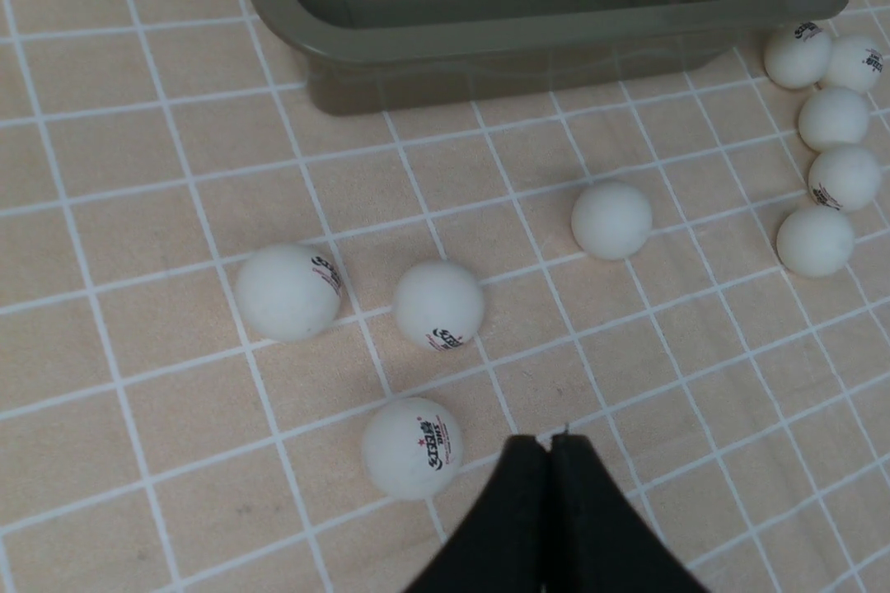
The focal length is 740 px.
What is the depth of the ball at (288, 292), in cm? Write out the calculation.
Physical size: about 4.0 cm
Opposite edges: (234, 292), (340, 292)
Apparent size = 340 - 234 = 106 px
Depth = focal length * physical size / apparent size = 740 * 4.0 / 106 = 27.9 cm
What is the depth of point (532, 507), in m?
0.091
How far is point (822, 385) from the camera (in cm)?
41.8
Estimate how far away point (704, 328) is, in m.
0.401
